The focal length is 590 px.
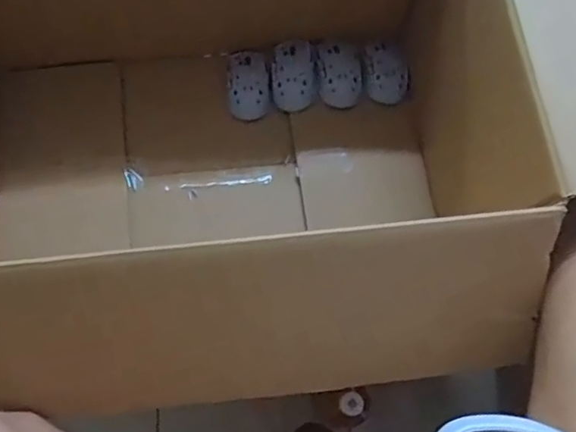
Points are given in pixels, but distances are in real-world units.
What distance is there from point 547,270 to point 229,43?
0.655m

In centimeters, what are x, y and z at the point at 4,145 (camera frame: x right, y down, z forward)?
(-39.9, -9.9, 82.1)

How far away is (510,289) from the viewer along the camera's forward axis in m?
0.524

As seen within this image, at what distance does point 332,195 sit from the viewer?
0.780m

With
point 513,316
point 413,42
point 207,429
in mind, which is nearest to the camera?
point 513,316

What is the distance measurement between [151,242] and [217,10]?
42.2 centimetres

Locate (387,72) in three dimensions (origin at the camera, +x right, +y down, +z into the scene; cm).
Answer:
(13.7, -19.7, 80.8)

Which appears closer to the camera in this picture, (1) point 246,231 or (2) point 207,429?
(1) point 246,231

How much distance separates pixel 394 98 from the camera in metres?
0.808

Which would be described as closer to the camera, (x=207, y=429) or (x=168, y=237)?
(x=168, y=237)

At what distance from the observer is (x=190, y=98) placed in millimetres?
808

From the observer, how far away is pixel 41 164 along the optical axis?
2.774ft

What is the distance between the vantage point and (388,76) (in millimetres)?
807

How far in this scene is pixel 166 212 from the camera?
766 millimetres

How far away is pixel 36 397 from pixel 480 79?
52.2 cm

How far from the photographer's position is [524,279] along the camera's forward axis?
518mm

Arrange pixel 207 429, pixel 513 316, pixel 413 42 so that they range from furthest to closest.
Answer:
pixel 207 429 > pixel 413 42 > pixel 513 316

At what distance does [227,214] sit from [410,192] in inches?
10.31

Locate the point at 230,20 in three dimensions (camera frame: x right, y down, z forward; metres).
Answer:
(-0.095, -0.320, 0.959)

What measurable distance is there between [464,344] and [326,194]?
0.299 metres

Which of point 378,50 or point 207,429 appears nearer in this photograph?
point 378,50

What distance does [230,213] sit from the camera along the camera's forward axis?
0.777 metres
